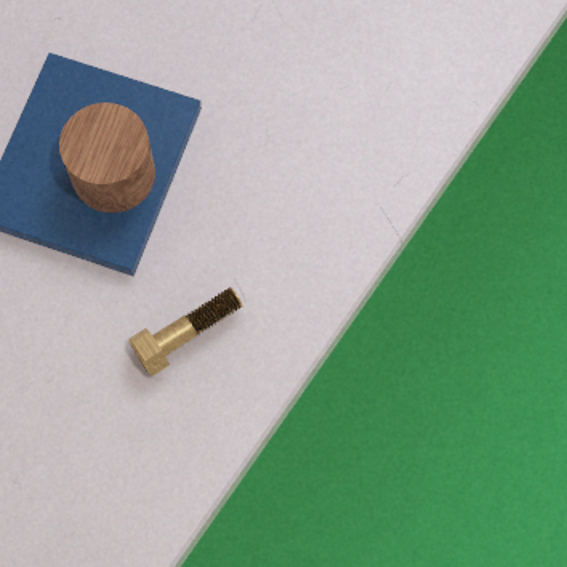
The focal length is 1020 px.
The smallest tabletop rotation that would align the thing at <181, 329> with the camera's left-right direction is 34°.
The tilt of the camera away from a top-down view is 19°.
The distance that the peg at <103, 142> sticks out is 0.03 meters.
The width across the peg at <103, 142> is 0.04 meters.
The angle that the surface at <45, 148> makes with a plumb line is 90°.
